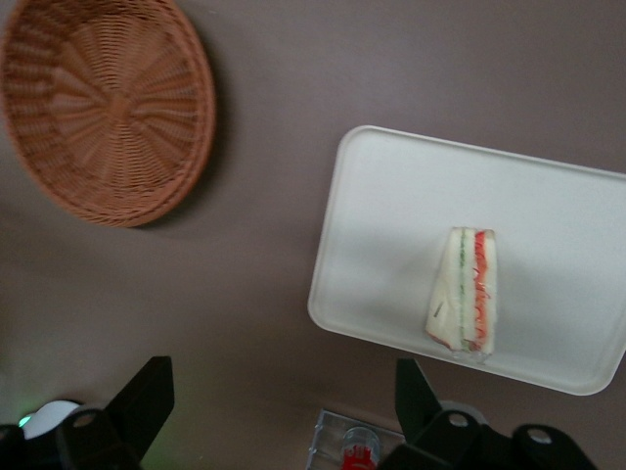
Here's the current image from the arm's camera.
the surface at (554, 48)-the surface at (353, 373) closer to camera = The surface at (554, 48).
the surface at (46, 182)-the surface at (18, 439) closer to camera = The surface at (18, 439).
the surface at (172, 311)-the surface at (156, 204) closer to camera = The surface at (156, 204).
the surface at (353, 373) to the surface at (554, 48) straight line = 0.45 m.
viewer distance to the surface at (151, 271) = 0.55 m.
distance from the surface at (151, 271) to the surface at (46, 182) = 0.17 m.
